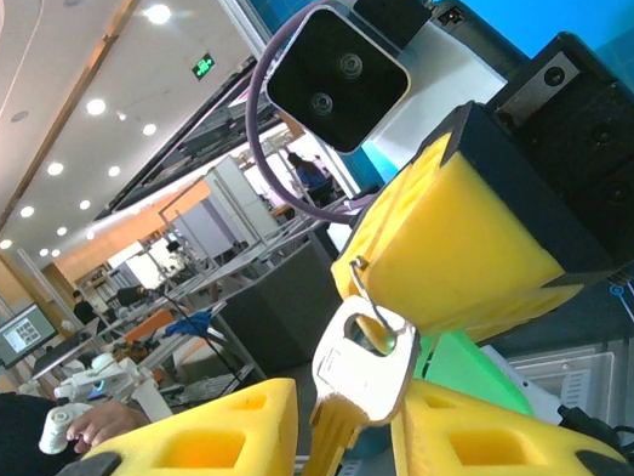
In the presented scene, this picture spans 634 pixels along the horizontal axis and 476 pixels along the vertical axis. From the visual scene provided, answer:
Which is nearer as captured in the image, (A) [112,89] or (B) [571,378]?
(B) [571,378]

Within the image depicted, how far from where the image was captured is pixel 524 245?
0.099 meters

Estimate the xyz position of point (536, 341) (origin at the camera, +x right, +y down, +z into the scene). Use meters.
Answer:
(0.366, 0.173, 0.778)

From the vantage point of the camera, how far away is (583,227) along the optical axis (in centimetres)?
12.1

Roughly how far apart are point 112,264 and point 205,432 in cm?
528.5

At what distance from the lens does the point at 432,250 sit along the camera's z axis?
0.098 m

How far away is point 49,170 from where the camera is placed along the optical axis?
4.764m

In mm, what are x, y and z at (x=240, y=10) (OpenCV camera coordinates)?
(-120, -357, 737)

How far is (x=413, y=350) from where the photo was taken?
89 millimetres

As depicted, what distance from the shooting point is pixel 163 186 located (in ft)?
16.861

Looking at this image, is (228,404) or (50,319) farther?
(50,319)

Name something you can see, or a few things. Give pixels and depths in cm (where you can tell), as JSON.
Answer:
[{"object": "thin steel keyring", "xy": [366, 290]}, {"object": "silver key", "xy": [366, 361], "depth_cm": 9.3}]

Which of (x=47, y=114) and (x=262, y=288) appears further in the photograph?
(x=47, y=114)

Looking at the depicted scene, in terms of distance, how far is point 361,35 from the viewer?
0.154 metres

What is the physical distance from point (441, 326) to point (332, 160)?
68.5cm

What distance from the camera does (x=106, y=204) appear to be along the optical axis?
5016 millimetres

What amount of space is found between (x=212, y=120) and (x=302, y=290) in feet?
9.228

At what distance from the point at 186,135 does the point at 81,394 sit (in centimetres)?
444.2
